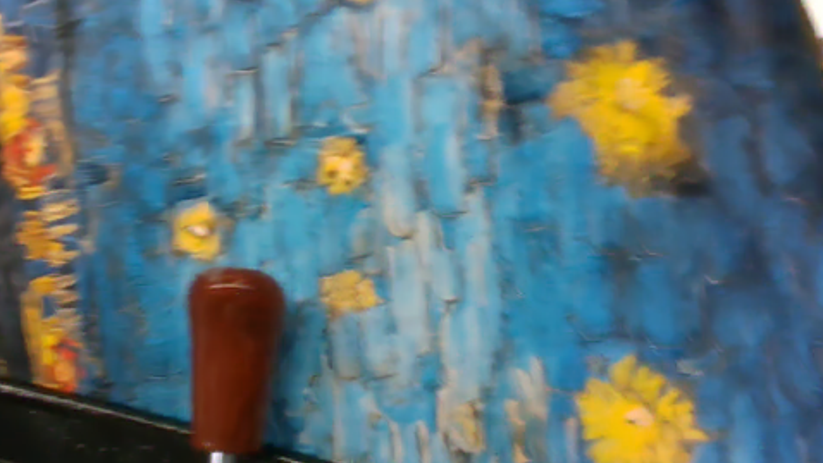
Prompt: is the glossy reddish-brown knob over 1.6 centimetres wide
Response: yes

Prompt: What is the true length of the glossy reddish-brown knob, not its size in pixels (centimeters)? Reply in plain English.
Response: Around 7.2 centimetres long.

Prompt: Estimate how far from the lens the glossy reddish-brown knob is. Report lengths in centimeters. Reply in plain English.
Response: Approximately 30.0 centimetres.

